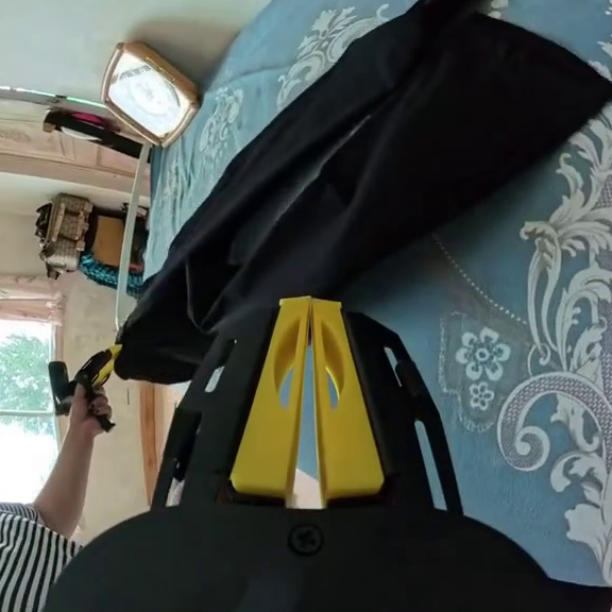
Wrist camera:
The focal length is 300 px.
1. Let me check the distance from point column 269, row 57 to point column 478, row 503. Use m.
0.594
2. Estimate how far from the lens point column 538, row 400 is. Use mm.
125
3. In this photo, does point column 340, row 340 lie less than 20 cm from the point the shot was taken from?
Yes
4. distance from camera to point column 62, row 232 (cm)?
141.1
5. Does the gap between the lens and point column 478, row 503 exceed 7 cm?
Yes
